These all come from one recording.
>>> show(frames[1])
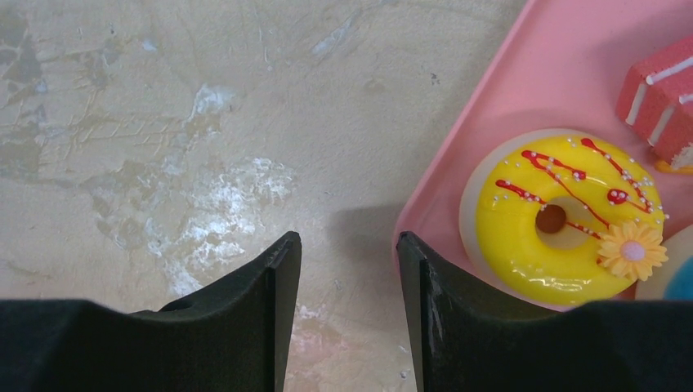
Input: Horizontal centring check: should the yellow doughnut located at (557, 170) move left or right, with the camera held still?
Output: Left.
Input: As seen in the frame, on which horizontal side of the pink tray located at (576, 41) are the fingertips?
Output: Left.
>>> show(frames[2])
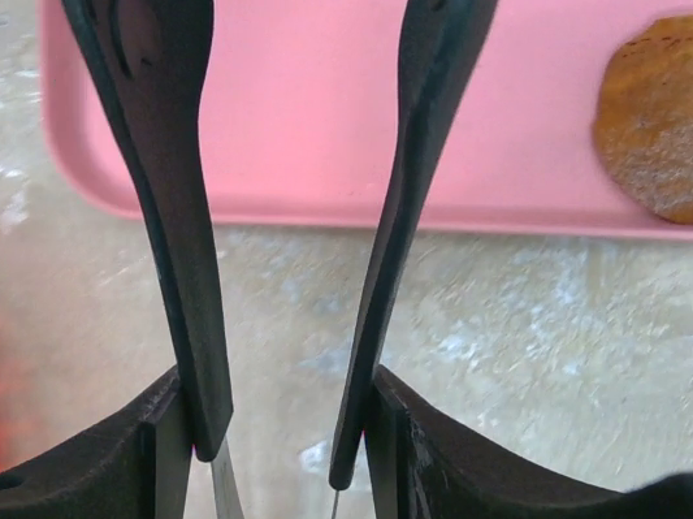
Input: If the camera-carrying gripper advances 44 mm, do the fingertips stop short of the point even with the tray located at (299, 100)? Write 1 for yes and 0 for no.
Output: 1
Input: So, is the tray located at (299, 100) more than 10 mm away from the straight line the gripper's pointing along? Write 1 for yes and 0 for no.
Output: 1
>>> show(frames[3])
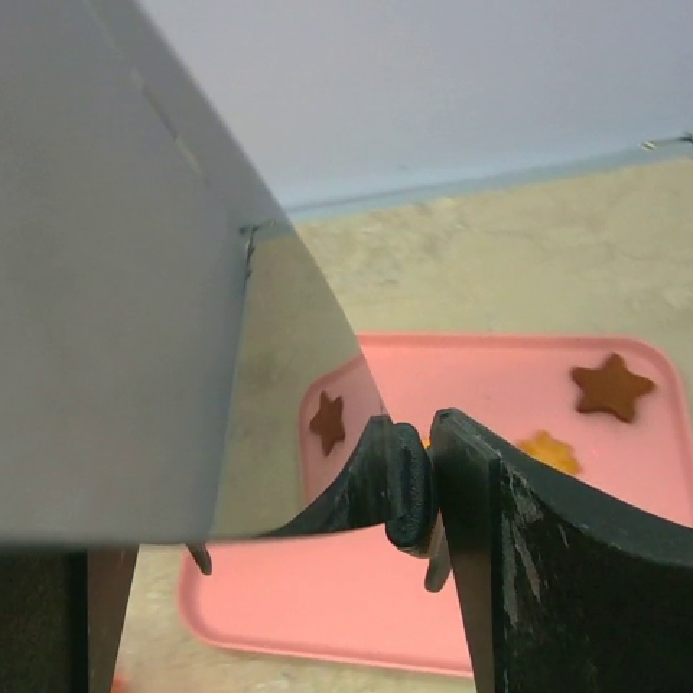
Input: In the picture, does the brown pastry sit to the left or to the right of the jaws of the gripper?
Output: Right.
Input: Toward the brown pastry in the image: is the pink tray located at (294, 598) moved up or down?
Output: Up.
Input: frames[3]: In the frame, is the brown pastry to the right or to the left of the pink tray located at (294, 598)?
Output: Right.
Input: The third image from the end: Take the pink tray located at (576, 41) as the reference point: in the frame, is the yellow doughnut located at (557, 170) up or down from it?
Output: Down.
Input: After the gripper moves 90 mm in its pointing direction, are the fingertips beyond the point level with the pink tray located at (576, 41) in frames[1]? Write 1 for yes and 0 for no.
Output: 1
